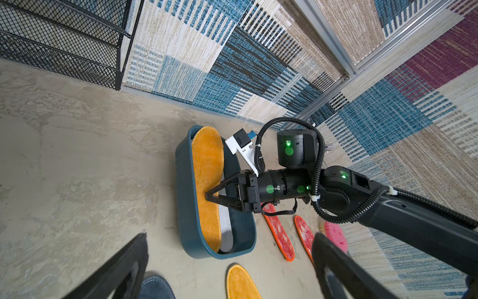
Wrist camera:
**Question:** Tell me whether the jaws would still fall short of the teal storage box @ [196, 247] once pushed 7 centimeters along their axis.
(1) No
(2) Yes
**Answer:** 2

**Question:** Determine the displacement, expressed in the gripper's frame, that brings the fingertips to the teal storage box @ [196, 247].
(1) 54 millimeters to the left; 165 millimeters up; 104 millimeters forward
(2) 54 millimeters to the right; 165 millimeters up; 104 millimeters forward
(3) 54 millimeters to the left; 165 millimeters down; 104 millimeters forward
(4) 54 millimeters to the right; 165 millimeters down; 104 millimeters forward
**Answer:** 3

